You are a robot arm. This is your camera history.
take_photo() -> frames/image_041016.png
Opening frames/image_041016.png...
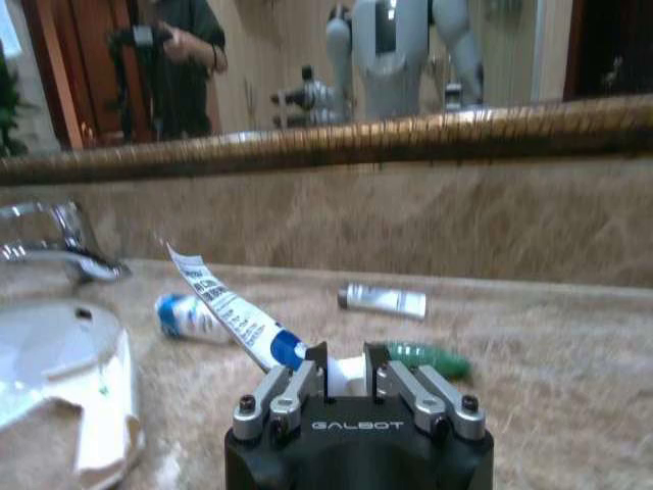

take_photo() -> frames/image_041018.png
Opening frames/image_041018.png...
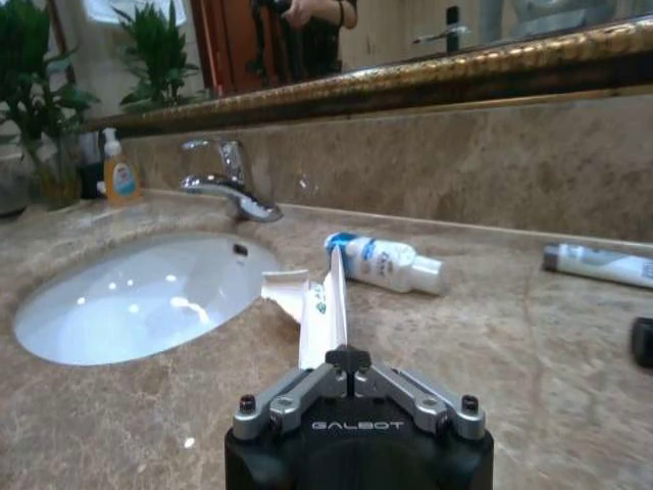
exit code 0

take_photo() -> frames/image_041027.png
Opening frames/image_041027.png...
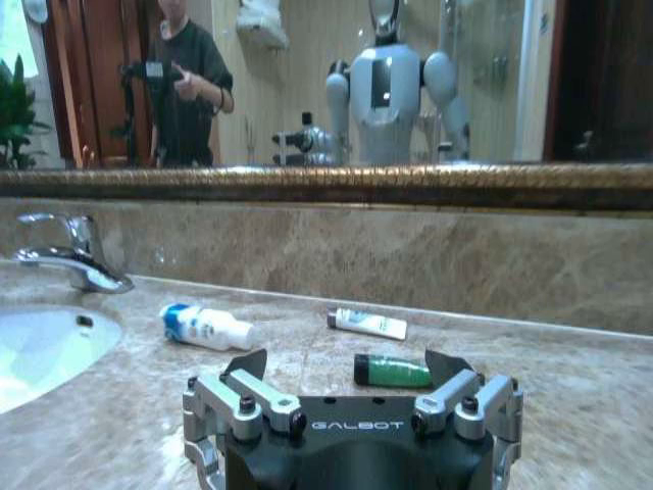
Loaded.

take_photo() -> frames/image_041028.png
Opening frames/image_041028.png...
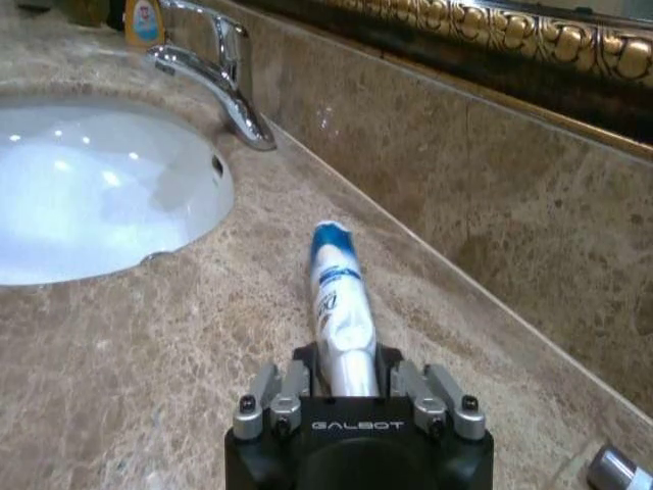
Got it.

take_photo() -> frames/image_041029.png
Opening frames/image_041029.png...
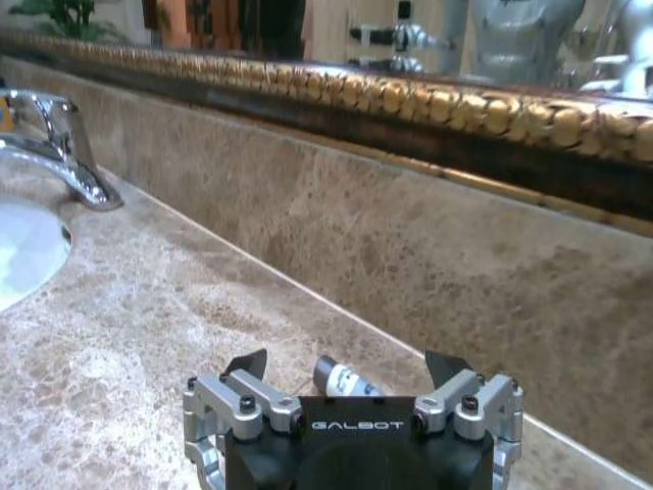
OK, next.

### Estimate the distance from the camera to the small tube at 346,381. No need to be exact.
Seen from the camera, the small tube at 346,381 lies at a depth of 248 millimetres.

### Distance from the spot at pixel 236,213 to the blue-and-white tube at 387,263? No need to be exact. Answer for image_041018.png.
The spot at pixel 236,213 lies at a distance from the blue-and-white tube at 387,263 of about 407 millimetres.

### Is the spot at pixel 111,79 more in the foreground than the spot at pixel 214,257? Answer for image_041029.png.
no

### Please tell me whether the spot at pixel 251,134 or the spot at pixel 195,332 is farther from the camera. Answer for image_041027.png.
Measured from the camera, the farther of the spot at pixel 251,134 and the spot at pixel 195,332 is the spot at pixel 251,134.

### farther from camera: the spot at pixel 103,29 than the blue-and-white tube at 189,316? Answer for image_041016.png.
yes

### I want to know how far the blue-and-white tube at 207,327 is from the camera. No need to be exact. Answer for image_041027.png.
The distance from the camera to the blue-and-white tube at 207,327 is 454 millimetres.

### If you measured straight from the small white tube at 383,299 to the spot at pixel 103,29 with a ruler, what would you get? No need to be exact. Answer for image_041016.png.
Straight-line distance, the small white tube at 383,299 to the spot at pixel 103,29: 2215 millimetres.

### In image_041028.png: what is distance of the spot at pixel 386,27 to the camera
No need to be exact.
Seen from the camera, the spot at pixel 386,27 lies at a depth of 369 millimetres.

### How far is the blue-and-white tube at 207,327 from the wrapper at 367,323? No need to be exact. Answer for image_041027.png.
The distance of the blue-and-white tube at 207,327 from the wrapper at 367,323 is about 222 millimetres.

